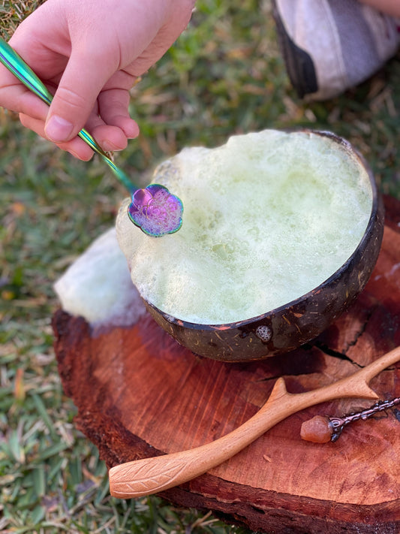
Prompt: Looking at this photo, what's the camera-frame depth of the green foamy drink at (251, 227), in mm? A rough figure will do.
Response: Somewhere near 391 mm.

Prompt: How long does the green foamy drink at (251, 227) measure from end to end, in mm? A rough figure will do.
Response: I'd guess 125 mm.

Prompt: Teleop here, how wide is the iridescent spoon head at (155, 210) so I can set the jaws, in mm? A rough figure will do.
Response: I'd put it at 27 mm.

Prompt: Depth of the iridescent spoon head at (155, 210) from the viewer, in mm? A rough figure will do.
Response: The depth is 381 mm.

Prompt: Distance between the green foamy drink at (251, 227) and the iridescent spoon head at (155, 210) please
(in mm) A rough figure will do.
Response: Looks like 48 mm.

